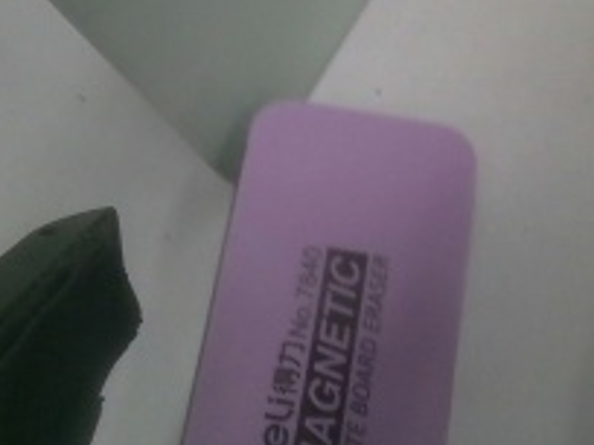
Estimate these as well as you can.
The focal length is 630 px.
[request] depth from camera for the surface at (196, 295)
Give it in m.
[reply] 0.153 m
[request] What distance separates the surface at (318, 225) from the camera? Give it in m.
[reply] 0.131 m
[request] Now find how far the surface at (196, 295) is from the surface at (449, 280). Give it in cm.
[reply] 6.1 cm
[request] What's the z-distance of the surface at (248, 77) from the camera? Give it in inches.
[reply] 5.6 in
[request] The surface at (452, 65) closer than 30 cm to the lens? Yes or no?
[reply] Yes
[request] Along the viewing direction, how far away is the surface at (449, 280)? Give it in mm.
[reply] 129 mm
